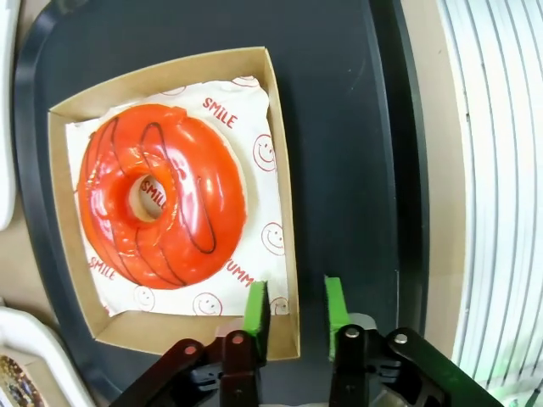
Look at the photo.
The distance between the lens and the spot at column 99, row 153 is 13.5 cm.
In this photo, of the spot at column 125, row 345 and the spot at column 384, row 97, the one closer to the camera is the spot at column 384, row 97.
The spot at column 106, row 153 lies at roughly 13.4 cm from the camera.
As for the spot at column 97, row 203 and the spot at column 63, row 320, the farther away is the spot at column 63, row 320.
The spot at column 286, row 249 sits 16.0 cm from the camera.
